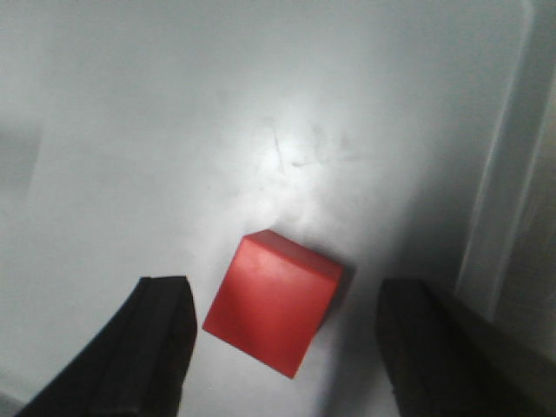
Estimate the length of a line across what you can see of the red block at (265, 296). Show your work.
Physical size ≈ 3.3 cm
Endpoints: (225, 277), (320, 323)
Size in the image = √((320 - 225)² + (323 - 277)²) = 106 px
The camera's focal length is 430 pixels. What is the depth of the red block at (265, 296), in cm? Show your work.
Depth = focal length × physical size / size in the image = 430 × 3.3 / 106 = 13.4 cm
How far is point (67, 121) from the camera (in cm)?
19.3
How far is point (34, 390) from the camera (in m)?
0.200
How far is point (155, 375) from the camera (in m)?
0.078
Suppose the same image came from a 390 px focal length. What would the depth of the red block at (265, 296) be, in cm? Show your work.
Depth = focal length × physical size / size in the image = 390 × 3.3 / 106 = 12.1 cm
